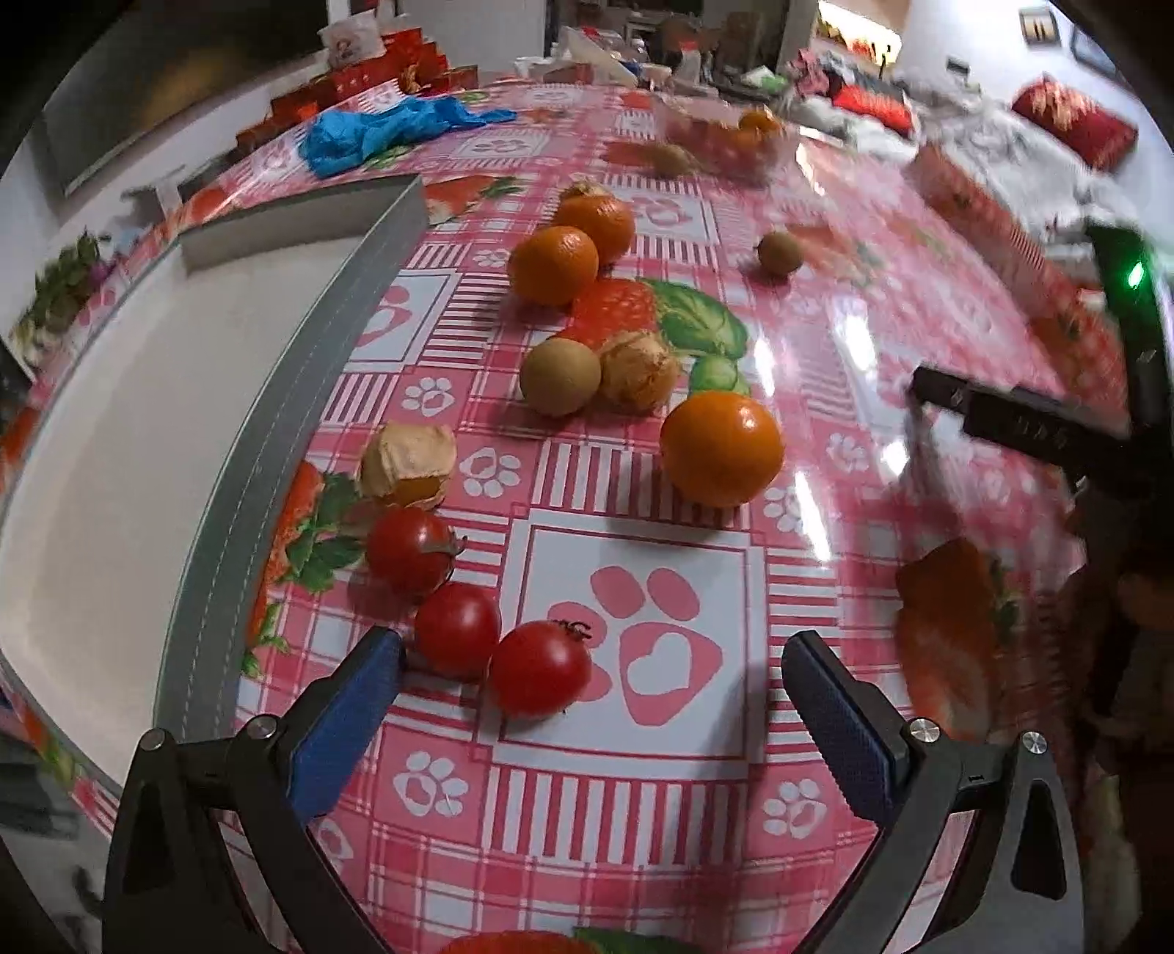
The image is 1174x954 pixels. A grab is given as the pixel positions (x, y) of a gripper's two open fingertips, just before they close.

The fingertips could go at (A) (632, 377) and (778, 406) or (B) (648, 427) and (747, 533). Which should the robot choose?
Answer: B

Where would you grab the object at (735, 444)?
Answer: [[618, 453], [798, 480]]

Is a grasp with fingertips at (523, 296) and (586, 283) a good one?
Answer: No

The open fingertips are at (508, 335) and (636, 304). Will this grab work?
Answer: No

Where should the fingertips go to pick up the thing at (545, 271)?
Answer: [[492, 302], [611, 274]]

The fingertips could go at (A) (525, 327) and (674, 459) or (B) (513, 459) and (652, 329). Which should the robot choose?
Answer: B

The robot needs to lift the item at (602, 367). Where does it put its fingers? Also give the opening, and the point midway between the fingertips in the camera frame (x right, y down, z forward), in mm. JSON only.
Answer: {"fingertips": [[587, 338], [613, 439]], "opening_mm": 48, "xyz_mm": [3, -41, 152]}

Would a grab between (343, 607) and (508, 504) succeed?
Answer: Yes

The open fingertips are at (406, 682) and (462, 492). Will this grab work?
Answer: No

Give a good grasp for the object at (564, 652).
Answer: [[342, 595], [536, 567]]

